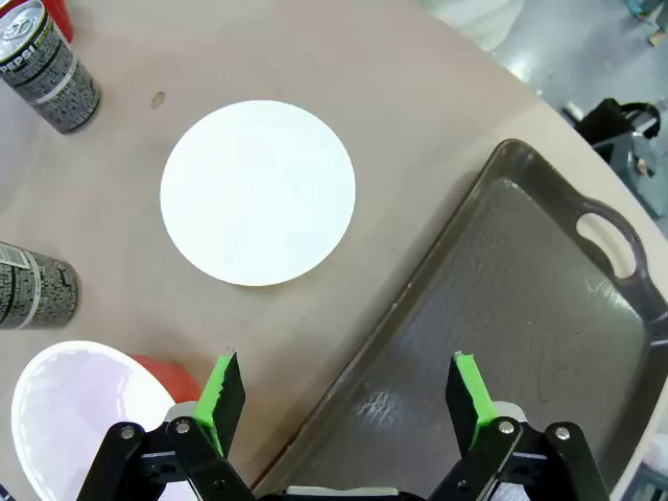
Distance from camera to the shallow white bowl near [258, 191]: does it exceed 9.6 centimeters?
yes
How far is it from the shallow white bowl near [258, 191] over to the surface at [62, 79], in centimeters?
17 centimeters
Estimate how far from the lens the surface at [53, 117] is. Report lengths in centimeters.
22 centimeters
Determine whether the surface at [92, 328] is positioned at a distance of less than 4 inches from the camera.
no
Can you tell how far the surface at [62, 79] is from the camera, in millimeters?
195 millimeters
